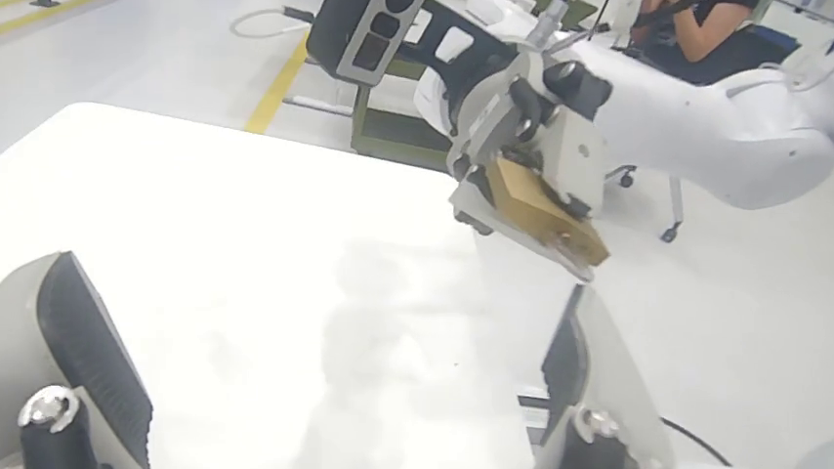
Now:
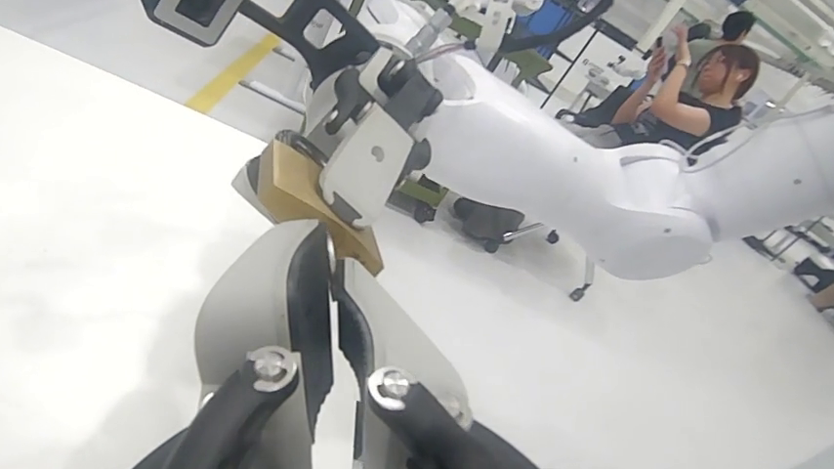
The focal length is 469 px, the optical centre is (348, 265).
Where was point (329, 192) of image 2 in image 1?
[564, 195]
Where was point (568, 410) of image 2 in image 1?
[686, 355]
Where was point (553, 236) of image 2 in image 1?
[626, 179]
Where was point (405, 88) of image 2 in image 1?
[582, 87]
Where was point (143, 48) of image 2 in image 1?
[188, 90]
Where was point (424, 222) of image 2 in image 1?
hidden
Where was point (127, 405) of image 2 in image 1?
[322, 414]
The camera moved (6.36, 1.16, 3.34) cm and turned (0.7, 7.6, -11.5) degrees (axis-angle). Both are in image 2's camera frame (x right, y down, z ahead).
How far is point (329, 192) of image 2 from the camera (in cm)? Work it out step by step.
Match in image 1: (564, 195)
Lens distortion: small
Corrected for the turn = (564, 195) rotated by (-0.7, -7.6, 11.5) degrees = (501, 240)
Shift in x = 501 − 329 = 172 px
Pixels from centre = 501 − 348 = 153 px
Depth = (focal length × move right − pixels from centre × move ahead) ÷ shift = (469 × 6.36 − 153 × 3.34) ÷ 172 = (2982.84 − 511.02) ÷ 172 = 2471.82 ÷ 172 = 14.4 cm
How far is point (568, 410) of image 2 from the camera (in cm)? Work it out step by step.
Match in image 1: (686, 355)
Lens distortion: too large to triangulate
Depth ≈ 156.7 cm
